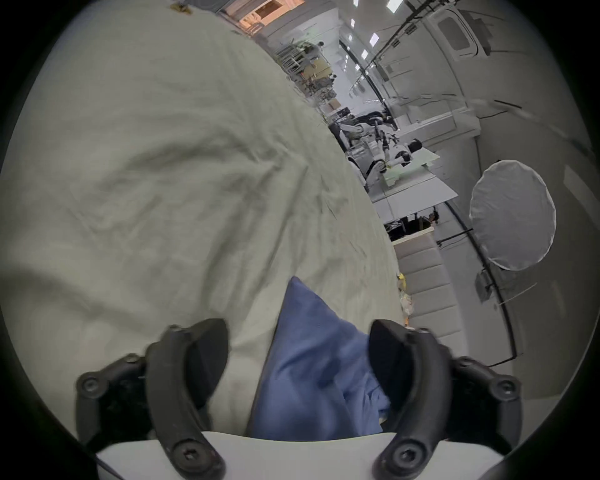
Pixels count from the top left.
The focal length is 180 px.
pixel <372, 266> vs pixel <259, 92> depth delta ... 22.5cm.
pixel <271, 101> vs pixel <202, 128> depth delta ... 15.5cm.
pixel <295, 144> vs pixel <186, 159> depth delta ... 18.5cm.
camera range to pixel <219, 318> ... 9.1cm.
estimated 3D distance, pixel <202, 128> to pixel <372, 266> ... 48.8cm.
